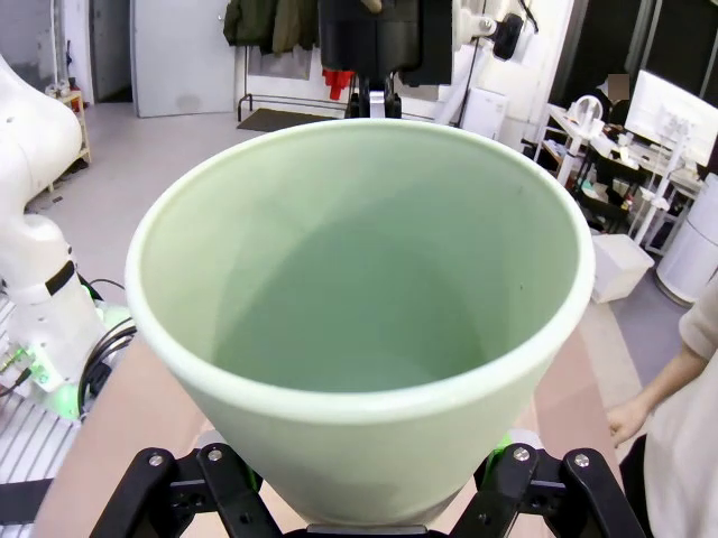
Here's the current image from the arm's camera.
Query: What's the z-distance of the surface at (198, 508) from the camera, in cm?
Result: 8.6
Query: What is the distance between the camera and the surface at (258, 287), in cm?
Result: 11.8
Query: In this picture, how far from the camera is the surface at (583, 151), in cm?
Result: 224.2
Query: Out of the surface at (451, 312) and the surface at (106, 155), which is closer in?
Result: surface at (451, 312)
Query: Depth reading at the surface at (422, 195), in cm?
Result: 11.4
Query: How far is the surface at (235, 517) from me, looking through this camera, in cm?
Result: 7.3
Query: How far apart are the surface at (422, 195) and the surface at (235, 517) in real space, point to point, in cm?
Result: 9.6
